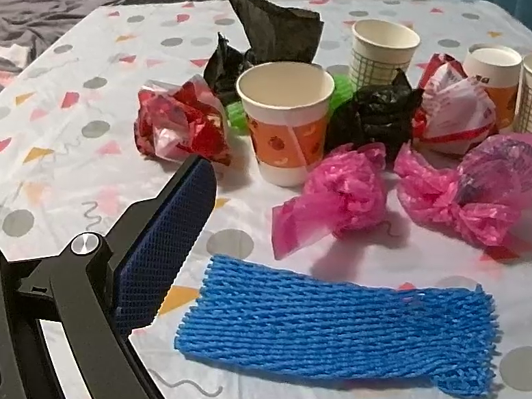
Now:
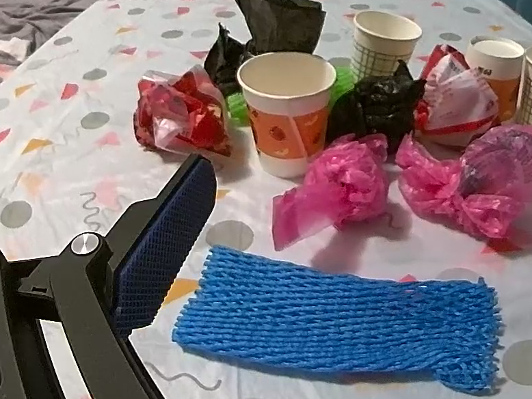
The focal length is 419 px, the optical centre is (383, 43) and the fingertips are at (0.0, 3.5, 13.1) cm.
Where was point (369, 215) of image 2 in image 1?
[368, 224]
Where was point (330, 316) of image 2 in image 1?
[329, 323]
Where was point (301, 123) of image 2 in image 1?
[300, 133]
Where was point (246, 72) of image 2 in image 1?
[245, 82]
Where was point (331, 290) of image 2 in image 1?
[330, 298]
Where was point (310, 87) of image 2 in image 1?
[308, 97]
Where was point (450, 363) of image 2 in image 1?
[447, 369]
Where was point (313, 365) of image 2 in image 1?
[313, 372]
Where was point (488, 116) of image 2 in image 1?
[486, 124]
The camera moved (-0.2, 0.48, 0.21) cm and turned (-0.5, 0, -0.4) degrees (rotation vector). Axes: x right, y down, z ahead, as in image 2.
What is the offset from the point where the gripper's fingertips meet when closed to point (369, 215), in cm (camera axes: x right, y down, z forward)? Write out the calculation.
Match in image 1: (368, 224)
Lens distortion: too large to triangulate
Estimated depth ≈ 27.2 cm
Right of the camera ≈ -1.0 cm
Down from the camera ≈ 11.9 cm
Offset = (right, down, depth) - fingertips = (-1.0, 11.9, 27.2) - (0.0, 3.5, 13.1) = (-1.0, 8.4, 14.1) cm
Between the fingers? no
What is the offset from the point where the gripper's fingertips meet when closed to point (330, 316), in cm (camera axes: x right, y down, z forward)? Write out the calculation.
Match in image 1: (329, 323)
Lens distortion: too large to triangulate
Estimated depth ≈ 19.1 cm
Right of the camera ≈ -2.9 cm
Down from the camera ≈ 14.9 cm
Offset = (right, down, depth) - fingertips = (-2.9, 14.9, 19.1) - (0.0, 3.5, 13.1) = (-2.9, 11.4, 6.0) cm
Between the fingers? no
